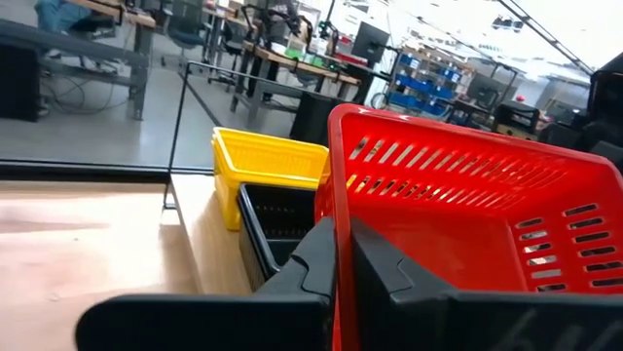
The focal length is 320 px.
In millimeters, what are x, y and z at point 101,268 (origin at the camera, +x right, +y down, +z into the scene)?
(-189, 81, 278)

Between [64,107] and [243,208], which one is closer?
[243,208]

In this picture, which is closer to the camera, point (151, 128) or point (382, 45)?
point (151, 128)

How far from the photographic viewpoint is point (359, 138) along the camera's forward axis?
0.513 feet

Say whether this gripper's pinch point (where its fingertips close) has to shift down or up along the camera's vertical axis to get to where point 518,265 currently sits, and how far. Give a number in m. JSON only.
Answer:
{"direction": "down", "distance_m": 0.039}

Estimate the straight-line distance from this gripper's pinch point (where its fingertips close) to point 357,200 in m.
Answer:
0.08

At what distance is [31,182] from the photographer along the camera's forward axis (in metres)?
0.35

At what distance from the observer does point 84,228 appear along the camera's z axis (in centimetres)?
31.3

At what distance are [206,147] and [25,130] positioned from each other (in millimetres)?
1118

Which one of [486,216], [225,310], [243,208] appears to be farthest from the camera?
[243,208]

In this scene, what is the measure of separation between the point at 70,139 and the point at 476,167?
8.238 ft

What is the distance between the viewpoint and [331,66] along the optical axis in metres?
3.47

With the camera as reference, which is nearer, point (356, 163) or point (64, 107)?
point (356, 163)

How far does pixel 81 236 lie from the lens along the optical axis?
303 millimetres

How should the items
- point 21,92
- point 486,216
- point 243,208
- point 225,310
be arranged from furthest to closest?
point 21,92 → point 243,208 → point 486,216 → point 225,310

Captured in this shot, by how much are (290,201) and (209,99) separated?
363.3 centimetres

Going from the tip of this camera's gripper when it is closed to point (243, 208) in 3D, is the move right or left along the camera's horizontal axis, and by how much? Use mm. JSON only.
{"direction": "left", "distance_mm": 71}

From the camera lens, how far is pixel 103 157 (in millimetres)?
1960

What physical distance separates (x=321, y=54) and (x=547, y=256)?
11.363ft

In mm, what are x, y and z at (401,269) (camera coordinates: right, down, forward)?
(19, 20, 68)

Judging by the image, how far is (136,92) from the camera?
2.62 metres

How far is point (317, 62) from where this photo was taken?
11.028 feet

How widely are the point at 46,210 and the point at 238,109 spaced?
11.378 feet

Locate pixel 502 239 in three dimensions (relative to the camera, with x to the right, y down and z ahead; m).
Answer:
(0.130, 0.042, 0.215)

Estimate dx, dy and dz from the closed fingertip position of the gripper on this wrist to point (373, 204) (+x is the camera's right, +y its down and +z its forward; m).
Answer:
(0.027, -0.003, 0.087)

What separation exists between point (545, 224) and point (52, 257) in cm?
38.8

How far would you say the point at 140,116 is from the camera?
267.0cm
